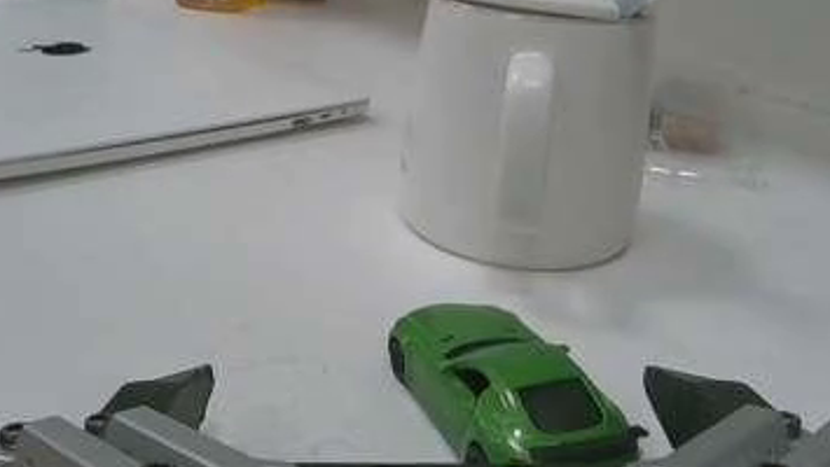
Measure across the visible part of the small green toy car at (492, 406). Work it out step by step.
True size ≈ 3.7 cm
Edge pixels: (452, 442), (564, 346)
Apparent size = √((564 − 452)² + (442 − 346)²) = 148 px
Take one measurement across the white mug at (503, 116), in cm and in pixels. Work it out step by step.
True size ≈ 8.5 cm
Edge pixels: (411, 105), (646, 133)
Apparent size = √((646 − 411)² + (133 − 105)²) = 237 px
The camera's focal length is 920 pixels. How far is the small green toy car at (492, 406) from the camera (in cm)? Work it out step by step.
Depth = focal length × true size ÷ apparent size = 920 × 3.7 ÷ 148 = 23.0 cm
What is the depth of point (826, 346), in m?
0.293
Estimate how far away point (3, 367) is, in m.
0.243
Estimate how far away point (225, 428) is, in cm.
22.7
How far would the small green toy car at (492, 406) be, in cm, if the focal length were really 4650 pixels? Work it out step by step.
Depth = focal length × true size ÷ apparent size = 4650 × 3.7 ÷ 148 = 116.2 cm
